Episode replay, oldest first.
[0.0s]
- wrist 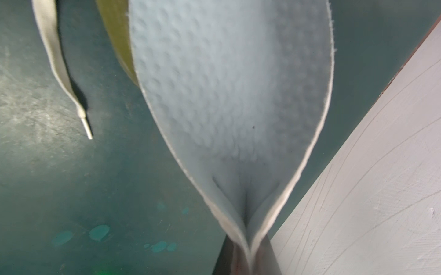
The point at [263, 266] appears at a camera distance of 3 inches.
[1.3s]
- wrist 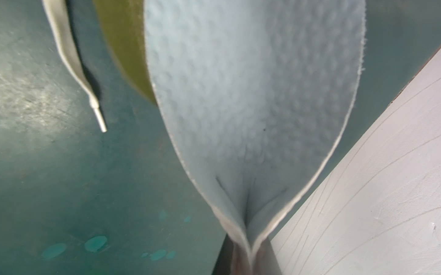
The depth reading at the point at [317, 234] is 16 inches.
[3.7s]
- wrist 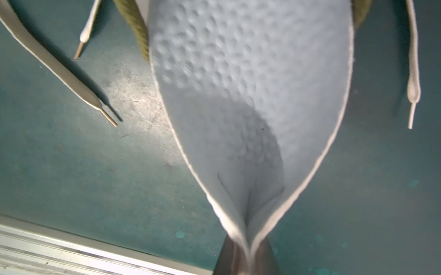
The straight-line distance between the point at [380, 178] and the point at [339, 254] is 4 inches.
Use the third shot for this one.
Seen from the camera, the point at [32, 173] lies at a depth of 9 inches.
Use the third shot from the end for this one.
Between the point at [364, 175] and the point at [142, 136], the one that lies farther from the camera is the point at [364, 175].
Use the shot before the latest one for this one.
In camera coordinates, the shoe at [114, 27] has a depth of 5 inches.
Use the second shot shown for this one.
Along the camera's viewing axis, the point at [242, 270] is 3 inches out.
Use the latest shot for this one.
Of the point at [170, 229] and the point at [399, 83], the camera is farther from the point at [170, 229].
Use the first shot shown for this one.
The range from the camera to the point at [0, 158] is 7 inches.
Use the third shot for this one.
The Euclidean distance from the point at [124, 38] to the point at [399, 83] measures 9 inches.
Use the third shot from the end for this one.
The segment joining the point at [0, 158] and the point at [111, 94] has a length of 3 inches.
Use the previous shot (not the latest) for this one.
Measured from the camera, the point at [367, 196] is 15 inches away.
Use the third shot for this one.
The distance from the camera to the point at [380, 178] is 8 inches.
